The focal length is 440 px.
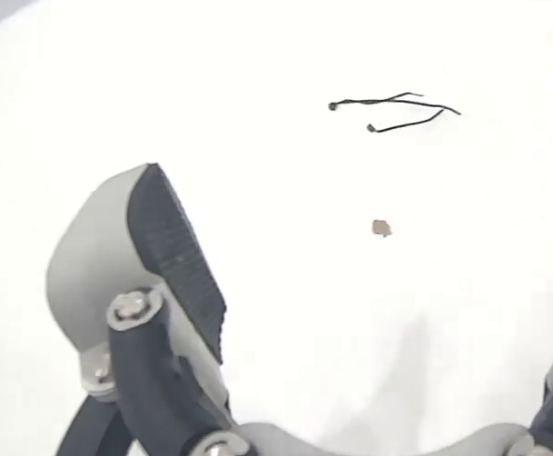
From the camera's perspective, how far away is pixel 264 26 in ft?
1.17

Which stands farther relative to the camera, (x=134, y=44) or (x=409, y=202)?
(x=134, y=44)

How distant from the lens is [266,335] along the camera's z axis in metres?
0.24

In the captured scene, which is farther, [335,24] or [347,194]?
[335,24]

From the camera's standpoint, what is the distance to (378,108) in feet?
1.01

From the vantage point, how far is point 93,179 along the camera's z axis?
0.30 meters

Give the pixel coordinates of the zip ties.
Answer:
(404,100)

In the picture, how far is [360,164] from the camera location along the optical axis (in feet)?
0.94

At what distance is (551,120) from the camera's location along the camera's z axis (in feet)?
0.95

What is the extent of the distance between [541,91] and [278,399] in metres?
0.29

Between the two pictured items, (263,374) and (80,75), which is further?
(80,75)

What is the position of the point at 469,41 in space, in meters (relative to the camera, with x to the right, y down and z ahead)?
(0.162, -0.160, 0.335)

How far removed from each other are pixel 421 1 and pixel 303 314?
0.994 feet

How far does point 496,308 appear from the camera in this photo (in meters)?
0.23

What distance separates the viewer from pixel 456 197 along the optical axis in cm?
27.0

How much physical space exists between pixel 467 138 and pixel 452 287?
0.376 ft

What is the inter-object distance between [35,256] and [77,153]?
0.232ft

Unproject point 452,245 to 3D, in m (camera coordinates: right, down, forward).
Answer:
(0.107, 0.012, 0.255)
